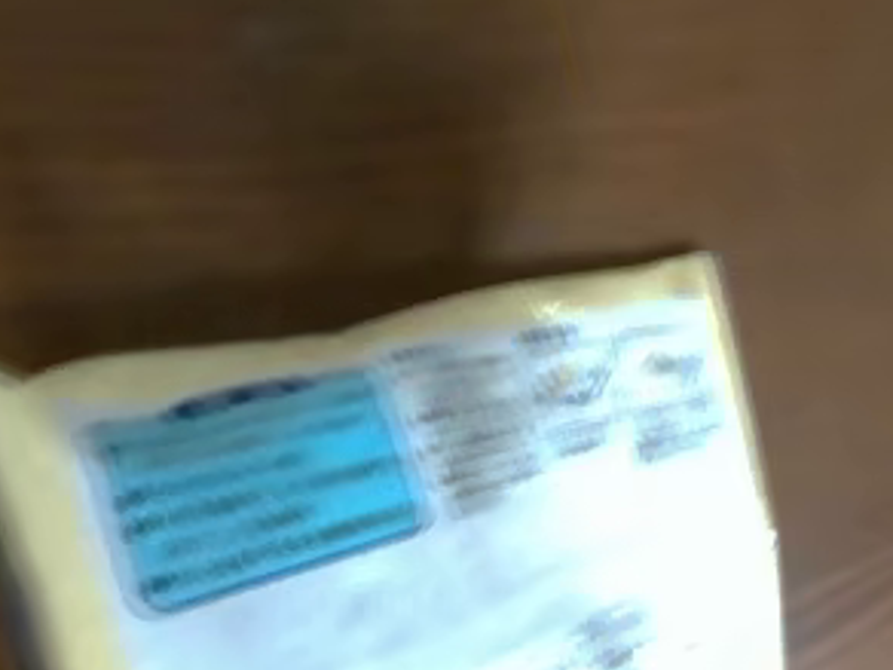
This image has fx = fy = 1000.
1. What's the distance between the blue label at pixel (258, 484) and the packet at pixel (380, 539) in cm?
~2.8 cm
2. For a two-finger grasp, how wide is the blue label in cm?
~3.3 cm
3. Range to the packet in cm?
~18.8 cm
